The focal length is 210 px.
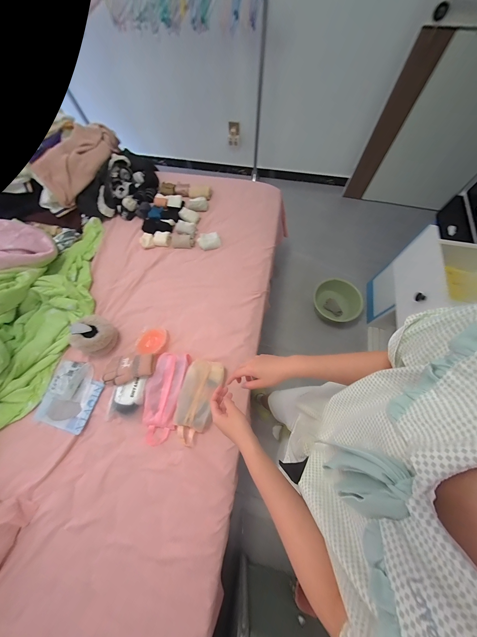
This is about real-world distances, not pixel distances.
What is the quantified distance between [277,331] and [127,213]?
113.2cm

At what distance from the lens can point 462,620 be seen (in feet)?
0.438

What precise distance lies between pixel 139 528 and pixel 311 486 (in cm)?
67.3

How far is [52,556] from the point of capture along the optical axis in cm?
64.3

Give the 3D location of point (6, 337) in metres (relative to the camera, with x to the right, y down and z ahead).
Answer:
(-0.882, 0.066, 0.803)

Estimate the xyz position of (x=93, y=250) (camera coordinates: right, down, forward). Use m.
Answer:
(-0.704, -0.334, 1.024)

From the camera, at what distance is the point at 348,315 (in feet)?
4.660

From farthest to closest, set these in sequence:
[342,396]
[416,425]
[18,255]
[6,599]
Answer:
1. [18,255]
2. [6,599]
3. [342,396]
4. [416,425]

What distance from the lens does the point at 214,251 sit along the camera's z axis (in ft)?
3.281

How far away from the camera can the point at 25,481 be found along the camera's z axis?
0.717m

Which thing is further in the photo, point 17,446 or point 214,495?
point 17,446

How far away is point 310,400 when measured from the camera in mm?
536

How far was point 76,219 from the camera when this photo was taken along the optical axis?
1087 mm

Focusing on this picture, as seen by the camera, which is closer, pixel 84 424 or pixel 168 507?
pixel 168 507

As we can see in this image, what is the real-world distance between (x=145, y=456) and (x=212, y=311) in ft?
1.866

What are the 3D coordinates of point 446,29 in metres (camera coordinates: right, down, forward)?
(1.023, -1.425, 1.034)

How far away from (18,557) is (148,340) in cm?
72.4

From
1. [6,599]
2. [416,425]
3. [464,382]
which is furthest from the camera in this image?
[6,599]

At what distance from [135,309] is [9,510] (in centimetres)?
74.0

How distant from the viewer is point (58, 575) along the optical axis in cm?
63.1

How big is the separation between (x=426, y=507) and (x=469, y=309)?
216 mm

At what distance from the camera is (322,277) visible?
5.171ft

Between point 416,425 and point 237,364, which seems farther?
point 237,364
